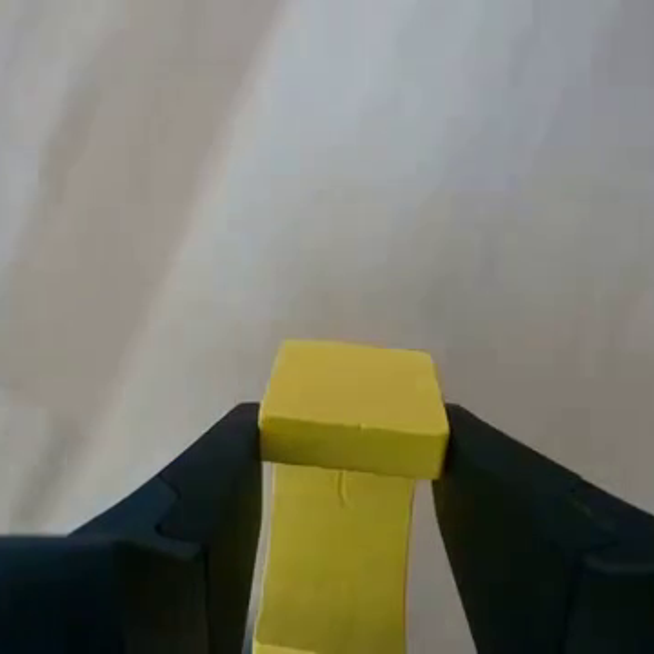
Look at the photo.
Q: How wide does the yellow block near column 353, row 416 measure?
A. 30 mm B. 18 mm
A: A
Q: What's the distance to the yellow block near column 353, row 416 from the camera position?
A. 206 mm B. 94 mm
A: B
